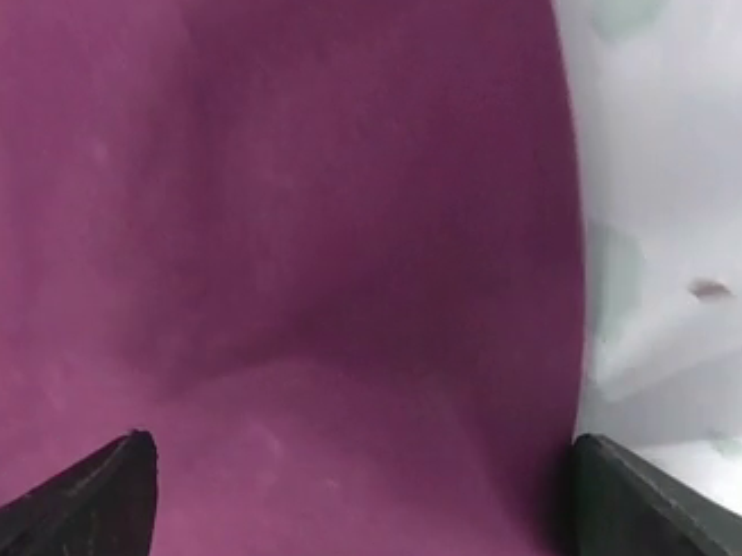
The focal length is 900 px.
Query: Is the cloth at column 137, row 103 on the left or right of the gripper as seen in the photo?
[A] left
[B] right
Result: A
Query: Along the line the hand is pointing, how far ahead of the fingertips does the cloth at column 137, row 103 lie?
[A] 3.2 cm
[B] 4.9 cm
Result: A
